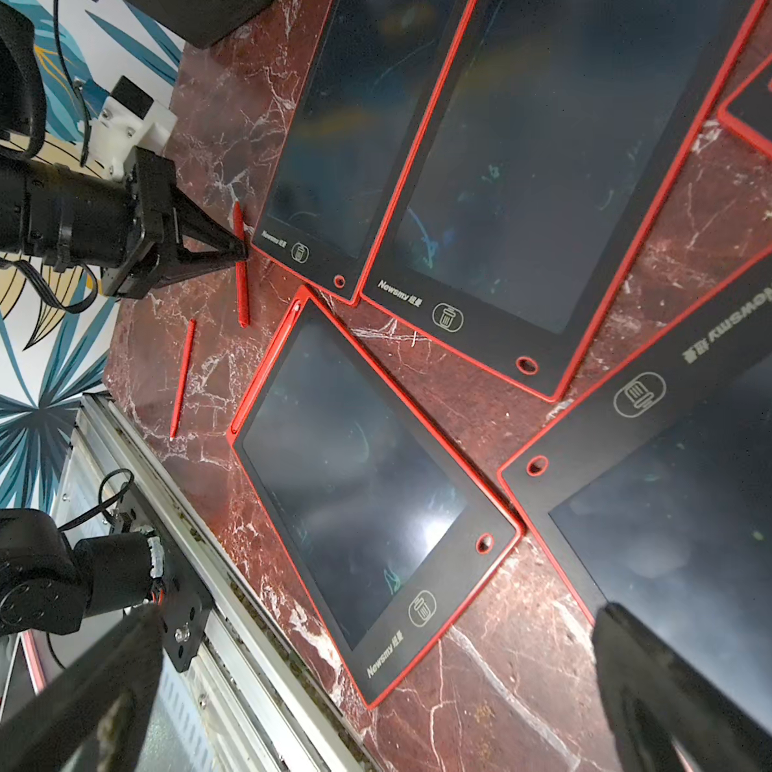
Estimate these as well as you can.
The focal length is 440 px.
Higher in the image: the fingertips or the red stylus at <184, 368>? The red stylus at <184, 368> is higher in the image.
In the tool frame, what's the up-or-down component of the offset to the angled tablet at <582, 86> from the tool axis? It's 110 mm up.
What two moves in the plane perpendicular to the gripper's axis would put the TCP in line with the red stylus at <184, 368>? The sideways and vertical offset from the gripper's axis to the red stylus at <184, 368> is 194 mm left and 101 mm down.
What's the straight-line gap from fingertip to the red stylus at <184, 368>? The fingertips are 398 mm from the red stylus at <184, 368>.
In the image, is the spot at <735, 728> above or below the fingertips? In the image, the spot at <735, 728> is below the fingertips.
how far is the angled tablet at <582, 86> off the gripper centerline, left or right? Roughly 98 mm right for the angled tablet at <582, 86>.
